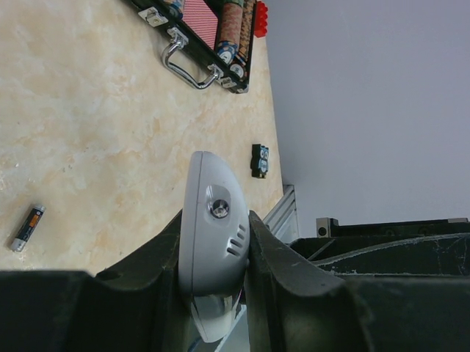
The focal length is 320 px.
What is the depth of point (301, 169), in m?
0.84
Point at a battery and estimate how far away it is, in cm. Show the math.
Pixel: (31, 221)
Endpoints: (14, 251), (40, 205)
Size in the image = sqrt((40 - 14)^2 + (251 - 205)^2) = 53 px
True size ≈ 4.3 cm
Depth = focal length * true size / size in the image = 320 * 4.3 / 53 = 26.0 cm
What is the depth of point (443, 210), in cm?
70.3
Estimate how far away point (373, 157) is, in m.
0.74
